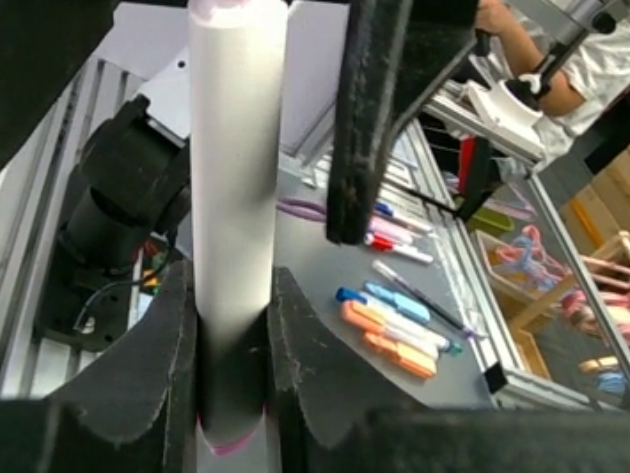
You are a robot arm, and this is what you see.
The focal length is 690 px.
(1) Estimate how far from the lens the spot at (471, 192) is. In millimetres, please.
Solution: 1086
(2) Estimate how far from the lens the spot at (29, 348) is. In millimetres, please.
Solution: 481
(3) Estimate how far from the lens the spot at (130, 355) is. In millimetres, please.
Solution: 94
(4) Estimate how far from the lens the spot at (34, 277) is. In millimetres, please.
Solution: 521
(5) Estimate how far from the lens the spot at (449, 303) is. In millimetres, please.
Solution: 870
